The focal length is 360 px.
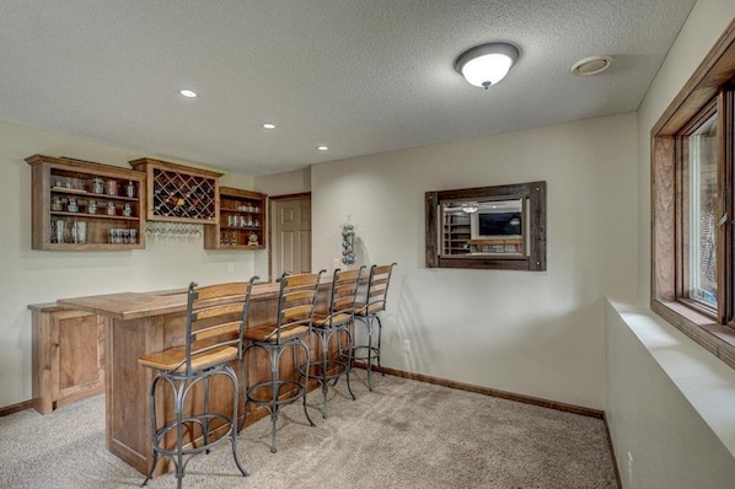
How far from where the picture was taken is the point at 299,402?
321 cm

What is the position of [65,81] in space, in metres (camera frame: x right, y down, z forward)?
(-1.89, -1.02, 2.32)

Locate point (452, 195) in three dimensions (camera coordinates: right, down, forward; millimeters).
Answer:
(839, -474, 3548)

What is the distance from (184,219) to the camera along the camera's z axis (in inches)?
165

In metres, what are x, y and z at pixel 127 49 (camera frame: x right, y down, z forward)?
(-1.26, -1.02, 1.94)

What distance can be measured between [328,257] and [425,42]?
295cm

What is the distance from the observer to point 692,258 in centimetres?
198

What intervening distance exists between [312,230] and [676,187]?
3537mm

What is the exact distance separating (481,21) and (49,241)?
3776 mm

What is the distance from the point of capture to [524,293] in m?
3.21

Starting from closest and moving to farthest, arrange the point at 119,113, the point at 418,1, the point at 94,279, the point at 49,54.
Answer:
the point at 418,1 < the point at 49,54 < the point at 119,113 < the point at 94,279

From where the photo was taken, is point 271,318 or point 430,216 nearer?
point 271,318

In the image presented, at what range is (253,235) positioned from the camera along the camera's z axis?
518 centimetres

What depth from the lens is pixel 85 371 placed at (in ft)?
10.9

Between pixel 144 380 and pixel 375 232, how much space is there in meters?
2.55

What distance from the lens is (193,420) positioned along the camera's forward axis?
2.25m

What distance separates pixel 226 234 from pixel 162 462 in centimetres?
316

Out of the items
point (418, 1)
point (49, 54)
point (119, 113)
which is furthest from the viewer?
point (119, 113)

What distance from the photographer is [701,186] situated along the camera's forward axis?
1.87m

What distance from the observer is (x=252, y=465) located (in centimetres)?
229

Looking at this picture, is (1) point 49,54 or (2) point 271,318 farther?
(2) point 271,318

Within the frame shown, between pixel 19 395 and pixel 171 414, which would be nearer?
pixel 171 414

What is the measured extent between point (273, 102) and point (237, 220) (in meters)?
2.65
